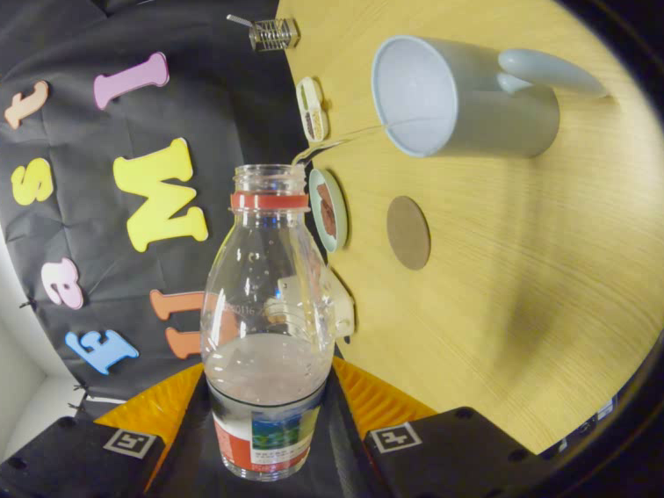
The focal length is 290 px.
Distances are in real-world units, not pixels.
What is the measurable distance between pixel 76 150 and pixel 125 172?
0.258m

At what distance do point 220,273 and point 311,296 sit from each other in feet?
0.116

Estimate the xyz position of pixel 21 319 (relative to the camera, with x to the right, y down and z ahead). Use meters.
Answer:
(-1.858, 0.527, 0.924)

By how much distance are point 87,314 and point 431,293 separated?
1.208m

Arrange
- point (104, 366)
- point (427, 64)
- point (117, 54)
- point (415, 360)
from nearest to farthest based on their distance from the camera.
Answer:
1. point (427, 64)
2. point (415, 360)
3. point (117, 54)
4. point (104, 366)

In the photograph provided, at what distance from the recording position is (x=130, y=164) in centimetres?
71.4

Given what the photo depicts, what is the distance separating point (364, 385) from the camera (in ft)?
0.372

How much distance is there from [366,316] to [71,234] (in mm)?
1052

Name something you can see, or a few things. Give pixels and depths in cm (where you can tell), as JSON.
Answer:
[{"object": "little pale juice", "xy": [267, 366], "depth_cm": 9.8}, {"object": "grey cup", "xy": [466, 98], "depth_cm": 11.9}, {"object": "round brown coaster", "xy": [407, 232], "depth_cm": 42.5}, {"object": "wooden table", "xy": [526, 274]}, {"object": "clear plastic bottle", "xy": [267, 318]}]

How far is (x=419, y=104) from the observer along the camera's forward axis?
0.486 ft

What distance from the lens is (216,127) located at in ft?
2.414

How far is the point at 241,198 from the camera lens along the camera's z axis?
9.8 cm

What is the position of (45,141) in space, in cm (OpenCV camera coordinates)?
(-104.7, -49.6, 60.1)

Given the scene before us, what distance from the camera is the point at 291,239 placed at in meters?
0.103

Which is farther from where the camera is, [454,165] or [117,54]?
[117,54]

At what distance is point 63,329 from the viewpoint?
2.669ft

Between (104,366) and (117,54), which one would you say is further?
(104,366)

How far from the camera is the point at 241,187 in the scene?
0.099m
